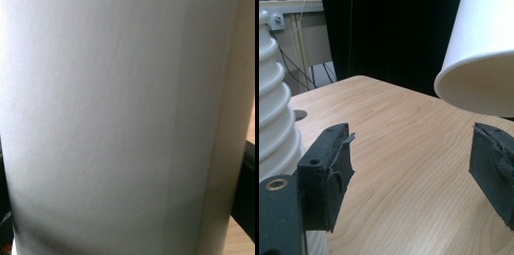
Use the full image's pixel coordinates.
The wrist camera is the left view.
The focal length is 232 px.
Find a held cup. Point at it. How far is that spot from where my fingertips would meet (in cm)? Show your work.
Where the fingertips would meet: pixel (112, 140), depth ≈ 11.2 cm
Held cup: pixel (119, 127), depth ≈ 5.4 cm
Forward = object depth − fingertip depth = 5.4 − 11.2 = -5.8 cm
Right of the fingertips ≈ -0.3 cm
Down from the fingertips ≈ -0.6 cm
Distance = √(forward² + right² + down²) = √((-5.8)² + (-0.3)² + (-0.6)²) = 5.8 cm
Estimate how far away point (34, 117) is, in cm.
5.8
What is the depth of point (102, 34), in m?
0.05
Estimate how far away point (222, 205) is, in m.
0.07
